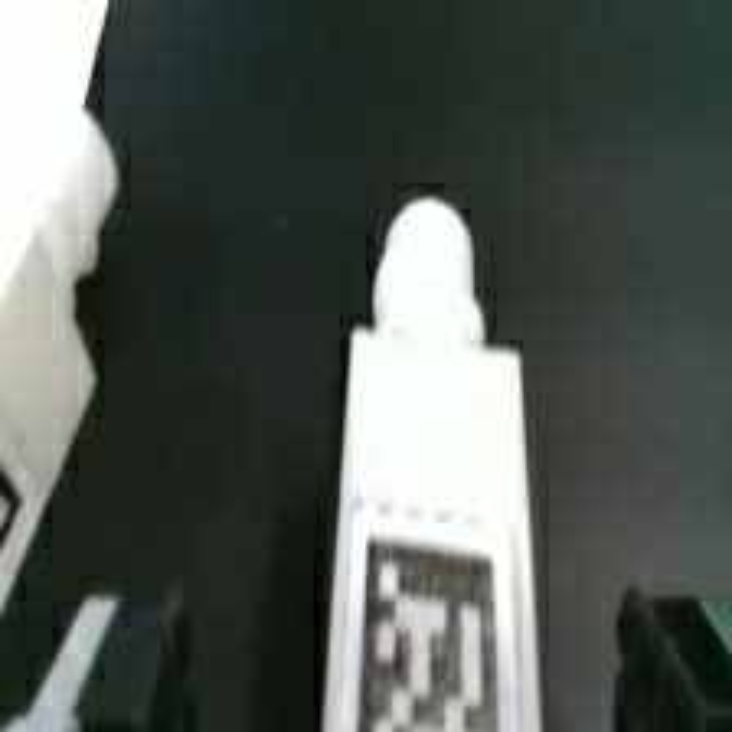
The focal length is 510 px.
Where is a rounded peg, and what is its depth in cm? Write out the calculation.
Position in the image: (429, 269)
Endpoints: (377, 271), (472, 271)
Size in pixels = 472 - 377 = 95 px
Actual size ≈ 2.0 cm
Depth = focal length * actual size / size in pixels = 510 * 2.0 / 95 = 10.7 cm
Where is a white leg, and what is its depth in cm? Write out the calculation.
Position in the image: (432, 491)
Endpoints: (341, 465), (524, 465)
Size in pixels = 524 - 341 = 183 px
Actual size ≈ 2.9 cm
Depth = focal length * actual size / size in pixels = 510 * 2.9 / 183 = 8.1 cm
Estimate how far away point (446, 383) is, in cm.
8.8
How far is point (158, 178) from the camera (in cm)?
14.6
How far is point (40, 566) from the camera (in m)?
0.11
